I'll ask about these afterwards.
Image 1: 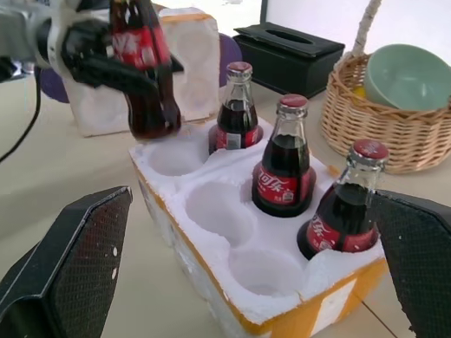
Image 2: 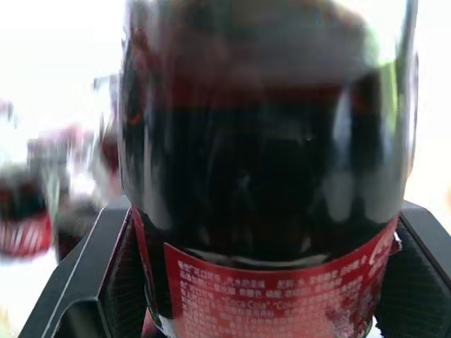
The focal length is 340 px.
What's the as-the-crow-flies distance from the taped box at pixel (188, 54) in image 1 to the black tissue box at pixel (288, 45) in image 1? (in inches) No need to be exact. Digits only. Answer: 9
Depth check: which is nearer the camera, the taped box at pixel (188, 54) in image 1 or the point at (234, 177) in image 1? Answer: point at (234, 177) in image 1
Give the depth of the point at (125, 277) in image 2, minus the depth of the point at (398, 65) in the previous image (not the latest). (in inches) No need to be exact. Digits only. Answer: -19
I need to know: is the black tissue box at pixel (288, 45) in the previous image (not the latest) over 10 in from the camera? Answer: Yes
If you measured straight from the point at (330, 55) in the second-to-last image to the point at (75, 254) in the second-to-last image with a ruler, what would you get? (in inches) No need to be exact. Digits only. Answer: 28
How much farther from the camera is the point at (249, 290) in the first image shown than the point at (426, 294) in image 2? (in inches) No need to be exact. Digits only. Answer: 8
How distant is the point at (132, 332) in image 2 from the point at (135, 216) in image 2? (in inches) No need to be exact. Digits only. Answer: 1
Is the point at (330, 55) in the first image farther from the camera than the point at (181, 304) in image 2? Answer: Yes
